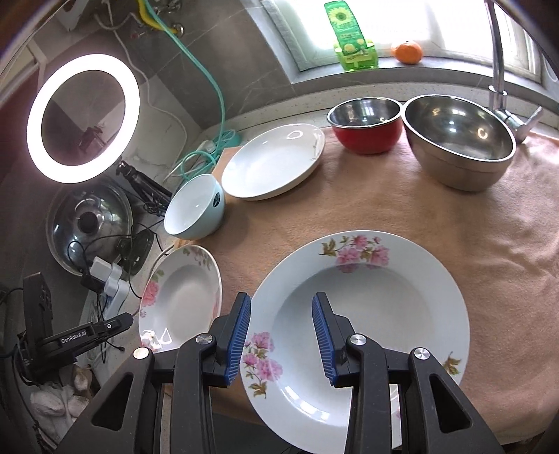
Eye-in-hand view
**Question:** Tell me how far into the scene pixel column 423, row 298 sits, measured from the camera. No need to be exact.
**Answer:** I'd estimate 14 centimeters.

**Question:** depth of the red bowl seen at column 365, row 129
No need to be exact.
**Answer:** That's 22 centimeters.

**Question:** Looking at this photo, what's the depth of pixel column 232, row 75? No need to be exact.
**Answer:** Maybe 43 centimeters.

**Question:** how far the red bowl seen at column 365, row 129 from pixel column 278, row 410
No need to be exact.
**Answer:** The distance is about 31 centimeters.

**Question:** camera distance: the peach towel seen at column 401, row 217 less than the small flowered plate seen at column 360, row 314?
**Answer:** No

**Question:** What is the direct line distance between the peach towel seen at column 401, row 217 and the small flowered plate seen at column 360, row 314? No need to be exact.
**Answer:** It's about 11 centimeters.

